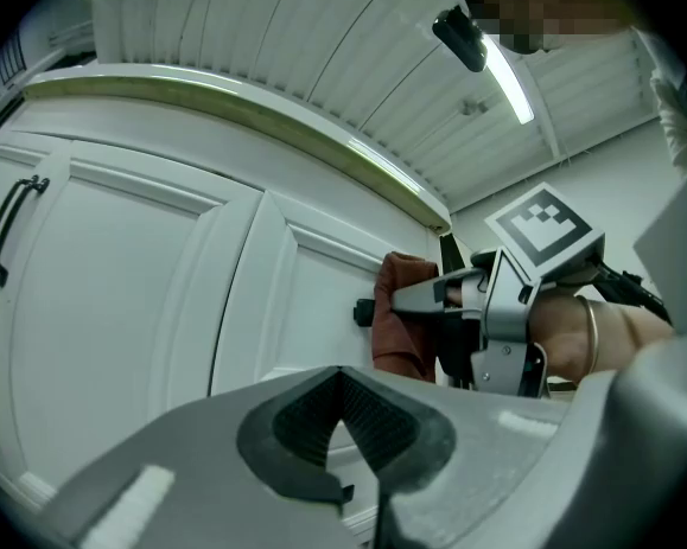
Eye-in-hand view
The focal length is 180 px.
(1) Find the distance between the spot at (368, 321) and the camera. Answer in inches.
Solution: 7.7in
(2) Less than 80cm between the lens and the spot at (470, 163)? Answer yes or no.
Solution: no
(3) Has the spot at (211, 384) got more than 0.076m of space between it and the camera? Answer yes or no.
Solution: yes
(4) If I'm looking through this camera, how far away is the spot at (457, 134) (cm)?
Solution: 160.4cm
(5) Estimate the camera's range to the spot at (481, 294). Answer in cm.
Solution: 11.9cm
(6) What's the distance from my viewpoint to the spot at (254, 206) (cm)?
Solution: 16.8cm
